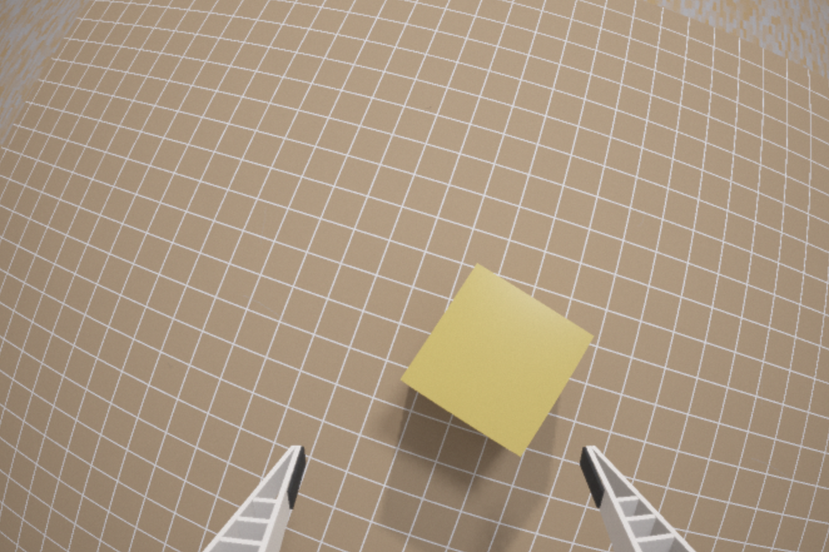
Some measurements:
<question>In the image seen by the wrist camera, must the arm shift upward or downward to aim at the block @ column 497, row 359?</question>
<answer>In the picture, up.</answer>
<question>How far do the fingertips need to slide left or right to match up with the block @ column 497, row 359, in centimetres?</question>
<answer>Probably 2.2 centimetres to the right.</answer>
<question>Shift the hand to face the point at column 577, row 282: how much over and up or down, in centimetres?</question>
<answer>Correction is 7.2 centimetres to the right and 2.4 centimetres up.</answer>
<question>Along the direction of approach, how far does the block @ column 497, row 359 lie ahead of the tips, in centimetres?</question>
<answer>4.1 centimetres from the fingertips.</answer>
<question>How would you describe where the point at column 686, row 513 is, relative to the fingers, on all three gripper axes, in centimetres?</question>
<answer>12.8 centimetres to the right, 7.7 centimetres down and 4.2 centimetres forward, relative to the hand.</answer>
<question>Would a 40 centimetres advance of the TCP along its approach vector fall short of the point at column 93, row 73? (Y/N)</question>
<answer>N</answer>
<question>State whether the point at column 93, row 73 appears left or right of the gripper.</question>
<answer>Left, as far as I can tell.</answer>
